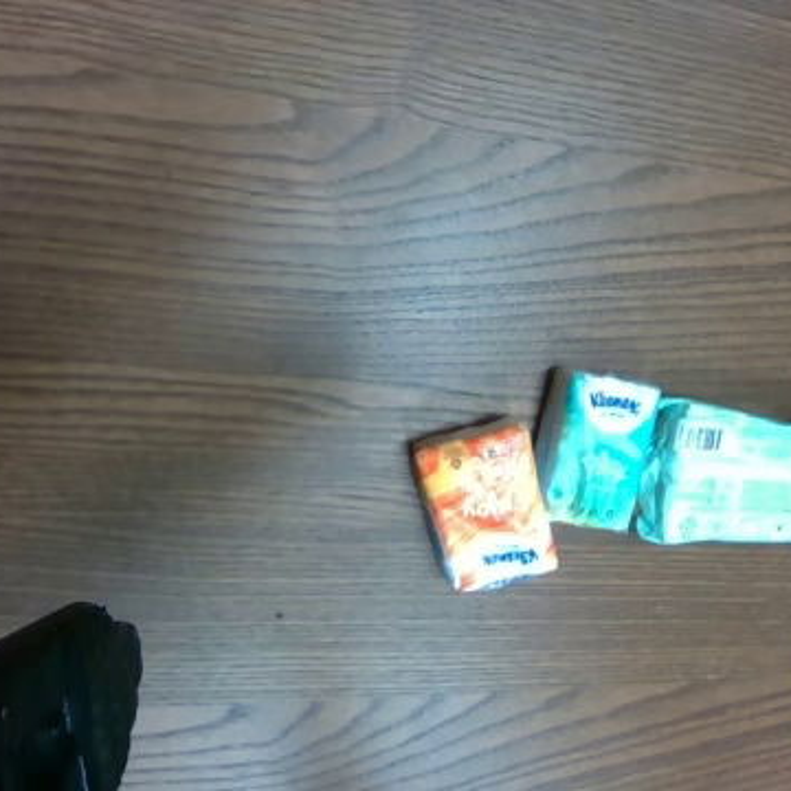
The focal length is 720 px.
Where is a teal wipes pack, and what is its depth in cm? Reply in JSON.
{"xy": [600, 407], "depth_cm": 33.8}
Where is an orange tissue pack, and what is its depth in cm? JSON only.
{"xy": [477, 482], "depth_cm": 32.7}
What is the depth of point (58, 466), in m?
0.308
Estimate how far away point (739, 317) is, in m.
0.383
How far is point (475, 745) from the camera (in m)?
0.381
